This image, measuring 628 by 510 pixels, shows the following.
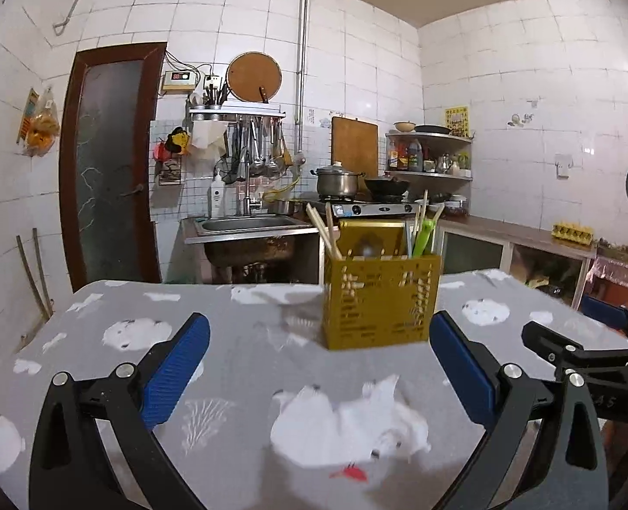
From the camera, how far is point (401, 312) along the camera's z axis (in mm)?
344

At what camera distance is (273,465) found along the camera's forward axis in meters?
0.172

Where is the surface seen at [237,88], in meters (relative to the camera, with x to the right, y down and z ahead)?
(-0.479, -1.021, 1.374)

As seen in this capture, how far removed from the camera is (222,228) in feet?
4.076

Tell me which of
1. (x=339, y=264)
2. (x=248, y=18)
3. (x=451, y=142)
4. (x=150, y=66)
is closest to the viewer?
(x=339, y=264)

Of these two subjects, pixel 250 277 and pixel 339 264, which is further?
pixel 250 277

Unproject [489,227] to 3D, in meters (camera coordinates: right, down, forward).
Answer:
(1.102, -0.159, 1.419)

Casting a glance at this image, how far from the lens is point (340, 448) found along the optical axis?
19.3 centimetres

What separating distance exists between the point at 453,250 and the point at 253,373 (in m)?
1.655

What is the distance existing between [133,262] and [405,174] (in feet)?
7.166

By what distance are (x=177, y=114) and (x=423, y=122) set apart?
215.1 cm

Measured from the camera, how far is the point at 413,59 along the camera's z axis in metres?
1.994

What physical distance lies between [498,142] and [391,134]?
0.913 metres

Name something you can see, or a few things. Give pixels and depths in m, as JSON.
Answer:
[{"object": "green-handled utensil", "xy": [424, 235], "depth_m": 0.375}, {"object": "metal spoon", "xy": [367, 248], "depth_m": 0.395}, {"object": "grey patterned table", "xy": [239, 354], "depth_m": 0.328}, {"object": "brown door", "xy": [110, 163], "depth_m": 1.165}, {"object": "yellow slotted utensil holder", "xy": [381, 302], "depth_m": 0.337}, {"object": "pot", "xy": [338, 182], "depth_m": 1.457}]

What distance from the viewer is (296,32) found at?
4.707ft

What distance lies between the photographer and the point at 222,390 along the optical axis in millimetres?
260

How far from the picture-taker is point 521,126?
4.577 feet

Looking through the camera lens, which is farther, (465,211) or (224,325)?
(465,211)
